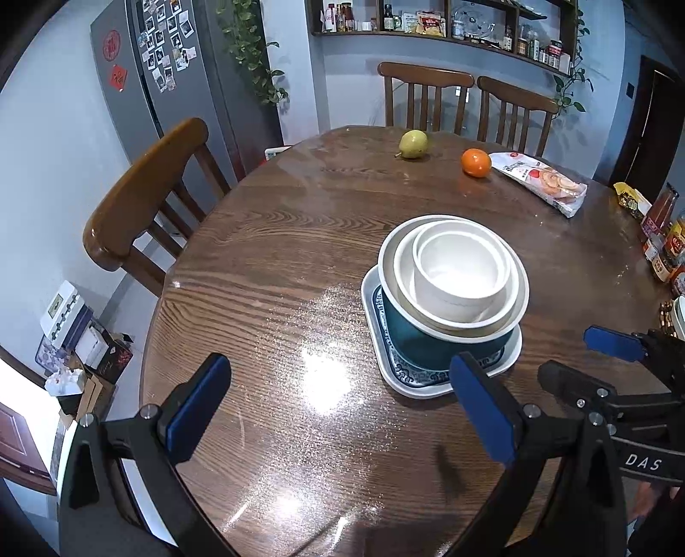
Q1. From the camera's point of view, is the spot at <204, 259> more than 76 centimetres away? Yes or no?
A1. No.

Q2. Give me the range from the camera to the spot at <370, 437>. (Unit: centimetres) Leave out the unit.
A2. 19.5

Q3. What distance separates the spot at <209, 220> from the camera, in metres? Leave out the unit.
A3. 0.398

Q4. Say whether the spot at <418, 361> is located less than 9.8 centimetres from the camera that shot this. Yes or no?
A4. No.

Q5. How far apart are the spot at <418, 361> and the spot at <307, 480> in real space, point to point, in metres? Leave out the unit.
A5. 0.141

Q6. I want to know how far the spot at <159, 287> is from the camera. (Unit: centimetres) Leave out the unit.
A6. 31.7

